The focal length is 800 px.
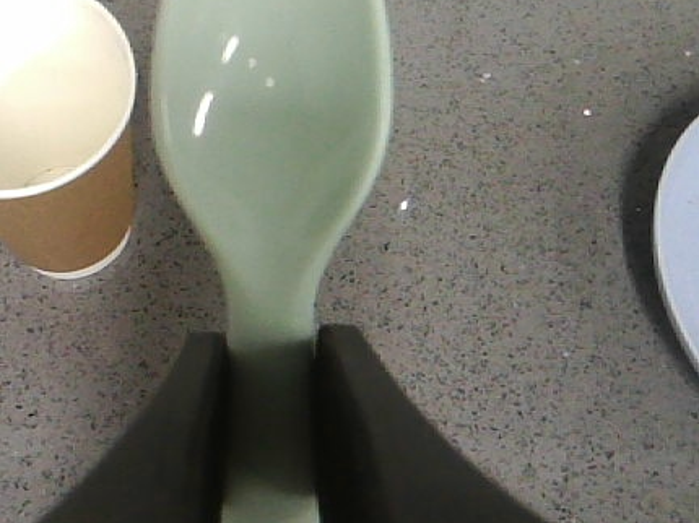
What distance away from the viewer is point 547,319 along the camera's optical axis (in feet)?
1.313

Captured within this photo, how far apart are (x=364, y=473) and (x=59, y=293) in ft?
1.033

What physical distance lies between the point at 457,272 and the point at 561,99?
122 millimetres

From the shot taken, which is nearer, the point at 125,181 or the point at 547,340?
the point at 125,181

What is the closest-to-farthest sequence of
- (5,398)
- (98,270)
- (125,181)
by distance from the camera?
(125,181) → (5,398) → (98,270)

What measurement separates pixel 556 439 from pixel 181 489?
1.069ft

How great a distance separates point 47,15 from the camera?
0.951 feet

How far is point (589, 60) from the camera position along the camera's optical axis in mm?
460

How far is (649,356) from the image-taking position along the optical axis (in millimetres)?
403

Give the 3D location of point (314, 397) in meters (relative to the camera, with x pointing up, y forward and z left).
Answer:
(-0.018, 0.113, 0.005)

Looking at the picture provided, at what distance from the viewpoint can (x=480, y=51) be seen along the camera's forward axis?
452 mm

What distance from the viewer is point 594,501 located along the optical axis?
1.228 ft

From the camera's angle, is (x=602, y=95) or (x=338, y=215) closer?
(x=338, y=215)

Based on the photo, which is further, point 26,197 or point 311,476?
point 26,197

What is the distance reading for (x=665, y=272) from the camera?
0.392m

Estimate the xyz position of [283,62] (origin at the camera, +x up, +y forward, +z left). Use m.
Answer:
(0.036, 0.143, 0.012)

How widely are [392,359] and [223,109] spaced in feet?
0.835

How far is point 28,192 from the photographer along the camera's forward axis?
0.254m

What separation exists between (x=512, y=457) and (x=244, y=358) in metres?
0.280

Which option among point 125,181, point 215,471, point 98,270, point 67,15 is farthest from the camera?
point 98,270

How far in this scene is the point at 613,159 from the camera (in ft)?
1.441

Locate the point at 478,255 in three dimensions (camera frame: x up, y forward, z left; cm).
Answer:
(0.3, 40.6, -6.3)
